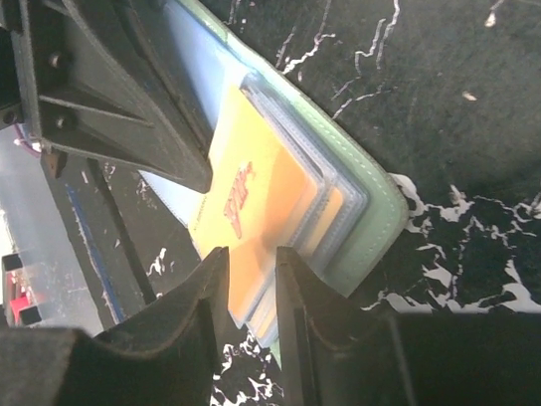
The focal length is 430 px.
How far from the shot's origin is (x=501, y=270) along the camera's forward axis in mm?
112

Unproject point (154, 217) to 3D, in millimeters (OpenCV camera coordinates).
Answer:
(-74, 9, 272)

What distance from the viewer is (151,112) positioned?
17.6cm

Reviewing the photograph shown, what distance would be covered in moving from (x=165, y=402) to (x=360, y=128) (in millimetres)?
104

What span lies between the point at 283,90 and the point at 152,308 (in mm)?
96

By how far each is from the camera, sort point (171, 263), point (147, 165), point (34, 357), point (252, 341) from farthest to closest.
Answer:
point (171, 263) → point (252, 341) → point (147, 165) → point (34, 357)

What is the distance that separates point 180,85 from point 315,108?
2.70 inches

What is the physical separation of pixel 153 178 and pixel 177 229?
0.115 feet

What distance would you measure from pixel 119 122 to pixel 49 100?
2.9 cm

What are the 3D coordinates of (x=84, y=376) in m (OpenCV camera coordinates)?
(-0.014, 0.013, 0.032)

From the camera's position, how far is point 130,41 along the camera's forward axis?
6.74 inches

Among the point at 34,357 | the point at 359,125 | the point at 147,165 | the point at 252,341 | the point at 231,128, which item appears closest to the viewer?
the point at 34,357

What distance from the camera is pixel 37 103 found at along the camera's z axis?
0.176 m

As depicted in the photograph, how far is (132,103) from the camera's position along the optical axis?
0.178m

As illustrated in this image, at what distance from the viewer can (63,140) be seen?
19.0 centimetres

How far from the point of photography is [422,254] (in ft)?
0.424

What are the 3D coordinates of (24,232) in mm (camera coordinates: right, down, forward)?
(-392, 47, 670)

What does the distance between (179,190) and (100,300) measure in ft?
0.794

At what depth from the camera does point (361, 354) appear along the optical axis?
0.119ft

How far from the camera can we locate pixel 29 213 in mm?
605

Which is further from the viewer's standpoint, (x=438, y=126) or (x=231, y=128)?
(x=231, y=128)
